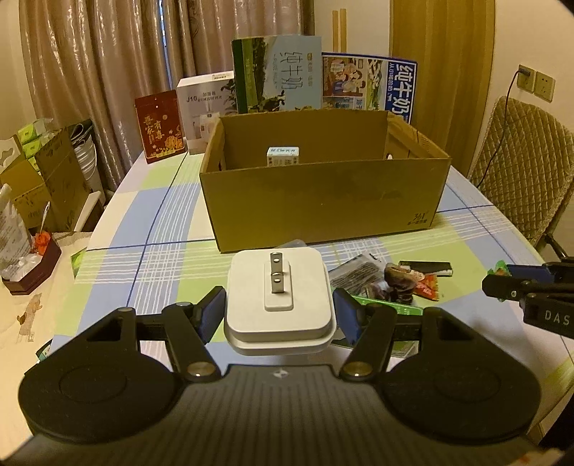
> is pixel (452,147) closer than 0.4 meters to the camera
No.
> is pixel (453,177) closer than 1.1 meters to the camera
Yes.
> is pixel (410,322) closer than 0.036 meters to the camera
No.
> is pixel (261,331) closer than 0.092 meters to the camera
No.
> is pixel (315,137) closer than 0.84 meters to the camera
Yes.
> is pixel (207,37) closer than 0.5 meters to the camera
No.
